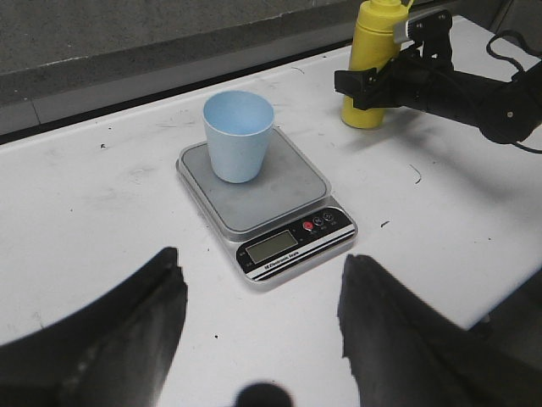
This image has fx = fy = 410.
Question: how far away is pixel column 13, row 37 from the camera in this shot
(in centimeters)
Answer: 52.9 cm

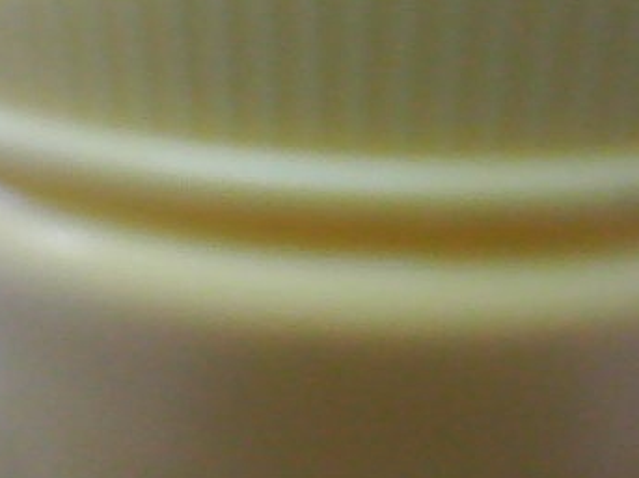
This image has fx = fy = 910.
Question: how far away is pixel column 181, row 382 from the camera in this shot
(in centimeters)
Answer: 6.1 cm

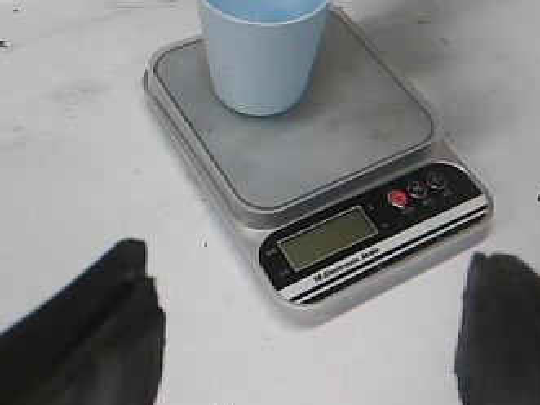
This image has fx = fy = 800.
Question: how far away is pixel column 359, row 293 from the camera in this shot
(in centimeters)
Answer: 44.3 cm

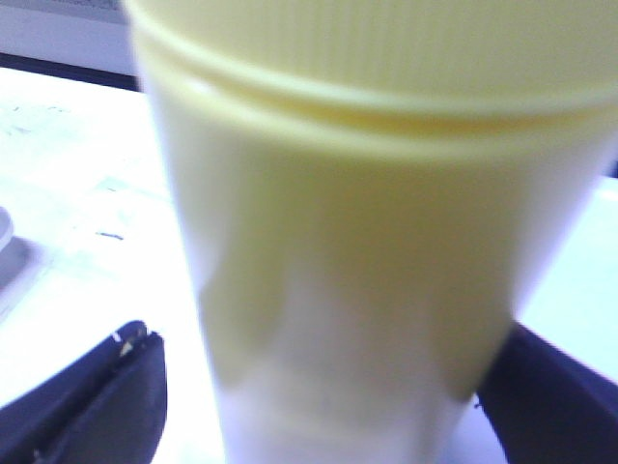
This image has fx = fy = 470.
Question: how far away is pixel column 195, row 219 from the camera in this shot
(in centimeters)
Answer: 10.2 cm

